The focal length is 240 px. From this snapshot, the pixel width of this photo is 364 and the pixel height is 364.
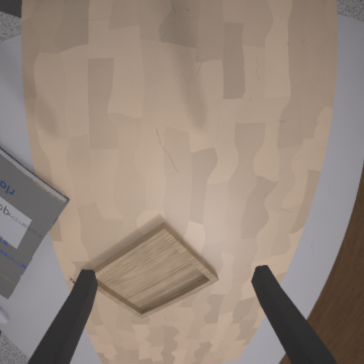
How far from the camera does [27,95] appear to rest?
0.165 meters

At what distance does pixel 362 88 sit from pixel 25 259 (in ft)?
1.411

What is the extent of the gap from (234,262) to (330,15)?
0.291m

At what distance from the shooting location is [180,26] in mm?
160

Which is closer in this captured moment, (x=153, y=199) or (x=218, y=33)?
(x=218, y=33)

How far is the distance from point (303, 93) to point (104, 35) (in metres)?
0.181

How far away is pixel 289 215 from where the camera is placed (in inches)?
9.78

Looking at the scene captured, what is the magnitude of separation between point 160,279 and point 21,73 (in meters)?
0.262

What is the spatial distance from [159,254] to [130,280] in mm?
55

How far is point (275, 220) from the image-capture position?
0.248 meters

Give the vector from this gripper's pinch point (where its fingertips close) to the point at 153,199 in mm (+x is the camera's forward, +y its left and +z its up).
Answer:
(76, 24, 47)

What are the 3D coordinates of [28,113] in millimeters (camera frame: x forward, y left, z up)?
(172, 134, 61)

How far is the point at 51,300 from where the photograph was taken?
27.5cm

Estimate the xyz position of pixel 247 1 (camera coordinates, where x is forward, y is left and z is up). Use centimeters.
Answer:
(15.4, -5.9, 15.0)

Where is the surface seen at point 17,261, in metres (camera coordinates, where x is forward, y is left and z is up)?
(0.226, 0.196, -0.097)

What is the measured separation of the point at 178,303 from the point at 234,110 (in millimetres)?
251

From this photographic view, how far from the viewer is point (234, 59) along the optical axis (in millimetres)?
175

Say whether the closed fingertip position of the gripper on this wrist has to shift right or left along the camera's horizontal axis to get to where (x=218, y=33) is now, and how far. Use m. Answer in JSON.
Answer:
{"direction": "right", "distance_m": 0.035}

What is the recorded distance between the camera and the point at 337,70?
18.5 cm

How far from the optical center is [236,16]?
159 mm

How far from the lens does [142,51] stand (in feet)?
0.541
